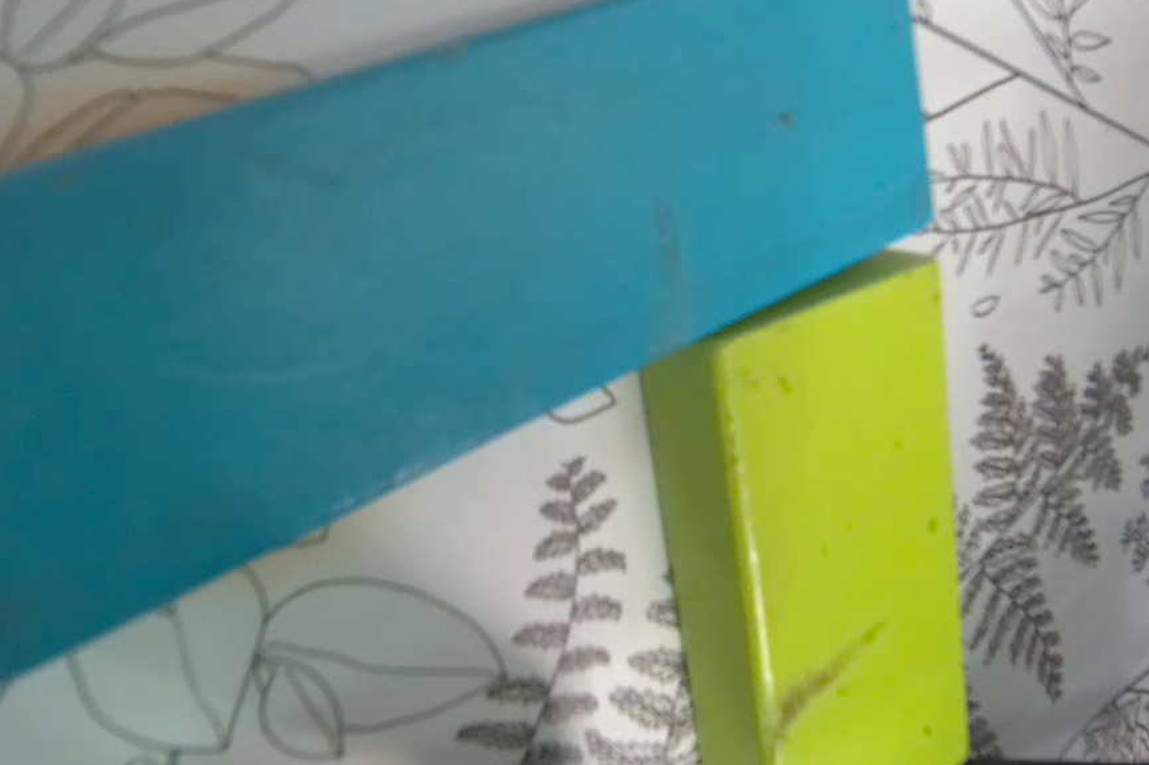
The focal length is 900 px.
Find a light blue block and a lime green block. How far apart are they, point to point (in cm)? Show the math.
Light blue block: pixel (148, 349), depth: about 5.9 cm
Lime green block: pixel (797, 409), depth: about 8.7 cm
Difference in the image plane: about 5.0 cm
Depth difference = 8.7 - 5.9 = 2.8 cm
Total distance = sqrt(difference in the image plane^2 + depth difference^2) = sqrt(5.0^2 + 2.8^2) = 5.7 cm
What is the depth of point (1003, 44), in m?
0.11
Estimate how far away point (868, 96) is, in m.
0.09
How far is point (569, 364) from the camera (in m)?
0.07
